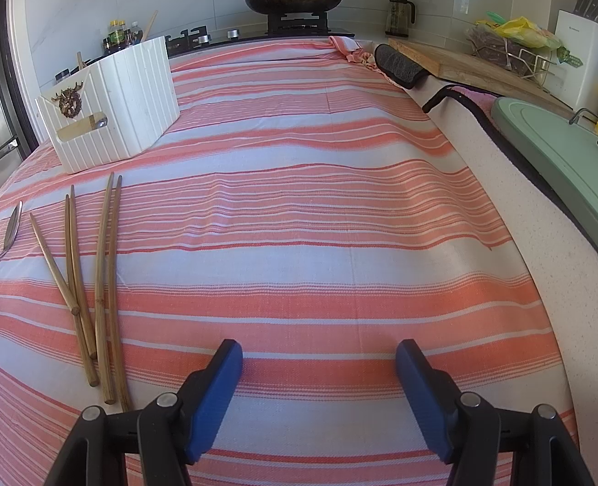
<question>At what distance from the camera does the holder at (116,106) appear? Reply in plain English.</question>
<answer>The holder at (116,106) lies at roughly 0.224 m from the camera.</answer>
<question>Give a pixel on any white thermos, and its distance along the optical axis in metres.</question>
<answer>I can't see the white thermos here.</answer>
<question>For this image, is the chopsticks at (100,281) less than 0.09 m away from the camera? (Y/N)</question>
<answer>N</answer>
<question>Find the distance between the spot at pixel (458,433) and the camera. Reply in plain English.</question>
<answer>The image puts the spot at pixel (458,433) at a depth of 0.054 m.</answer>
